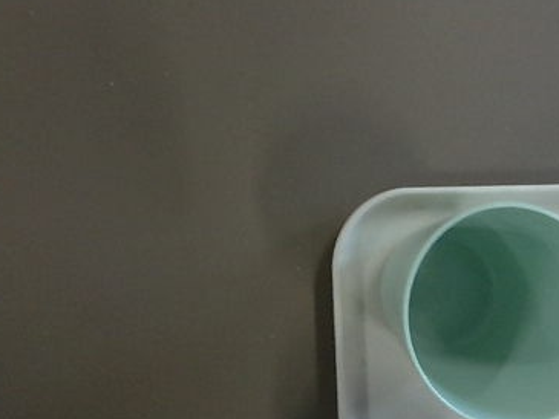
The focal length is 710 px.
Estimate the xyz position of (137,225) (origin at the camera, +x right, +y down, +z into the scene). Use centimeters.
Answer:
(-6.0, 0.6, 31.0)

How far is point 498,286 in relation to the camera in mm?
311

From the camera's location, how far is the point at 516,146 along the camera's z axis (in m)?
0.324

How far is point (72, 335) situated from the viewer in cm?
30.8

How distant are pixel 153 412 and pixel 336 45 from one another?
0.176 metres

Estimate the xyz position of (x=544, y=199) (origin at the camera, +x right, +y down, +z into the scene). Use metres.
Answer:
(0.123, -0.004, 0.321)

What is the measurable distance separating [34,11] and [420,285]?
20.3 cm

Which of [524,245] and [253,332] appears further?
[253,332]

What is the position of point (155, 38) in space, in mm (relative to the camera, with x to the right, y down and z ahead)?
(-53, -74, 310)

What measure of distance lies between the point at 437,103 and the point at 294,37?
0.072 metres

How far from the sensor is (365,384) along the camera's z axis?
12.45 inches

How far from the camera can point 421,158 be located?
0.320 meters

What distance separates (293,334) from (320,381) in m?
0.024

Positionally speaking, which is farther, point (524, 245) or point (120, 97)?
point (120, 97)

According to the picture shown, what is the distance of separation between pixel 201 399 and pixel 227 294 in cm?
4.5

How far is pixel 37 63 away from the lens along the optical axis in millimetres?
306

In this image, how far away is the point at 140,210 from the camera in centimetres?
31.0

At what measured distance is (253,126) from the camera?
313mm

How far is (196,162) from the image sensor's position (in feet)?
1.022

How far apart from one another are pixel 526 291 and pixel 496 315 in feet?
0.077

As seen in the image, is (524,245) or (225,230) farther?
(225,230)
